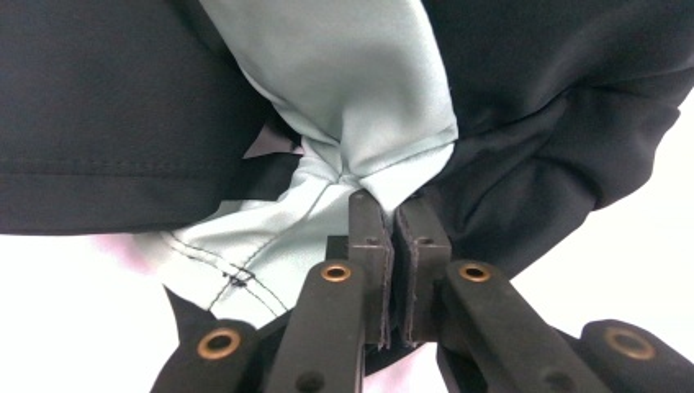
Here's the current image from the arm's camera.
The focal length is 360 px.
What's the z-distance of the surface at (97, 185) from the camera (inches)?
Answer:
3.6
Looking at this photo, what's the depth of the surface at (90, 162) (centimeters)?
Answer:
8.9
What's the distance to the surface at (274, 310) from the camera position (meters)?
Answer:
0.097
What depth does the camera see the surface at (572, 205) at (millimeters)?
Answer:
105
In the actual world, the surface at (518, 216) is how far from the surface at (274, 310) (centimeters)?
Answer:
7.5
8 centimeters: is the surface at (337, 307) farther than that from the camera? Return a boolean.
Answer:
false
